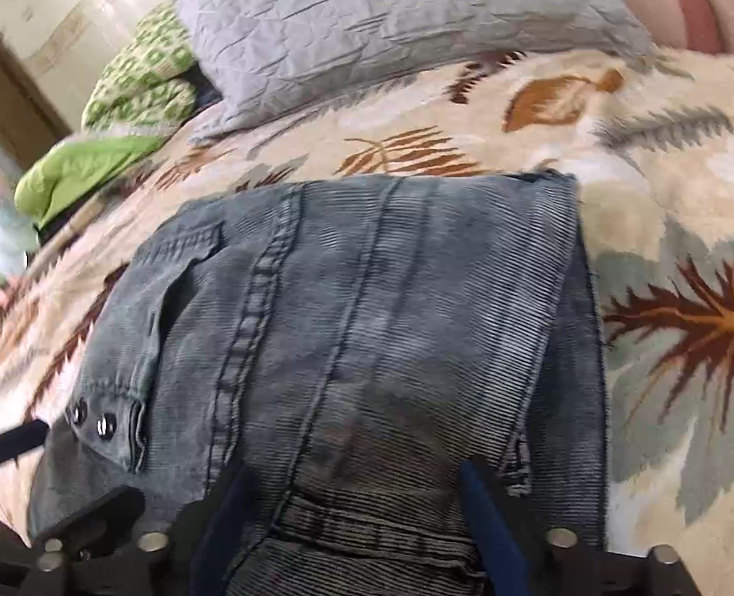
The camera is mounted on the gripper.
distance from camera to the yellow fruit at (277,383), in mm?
can't see any yellow fruit
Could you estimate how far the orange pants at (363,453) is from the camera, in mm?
not in view
Are the camera and the spot at (261,428) more than 200 millimeters apart?
no
What's the distance from my viewpoint to the spot at (599,275), in mm?
139 millimeters
Give the pixel coordinates of the pants.
(359,359)
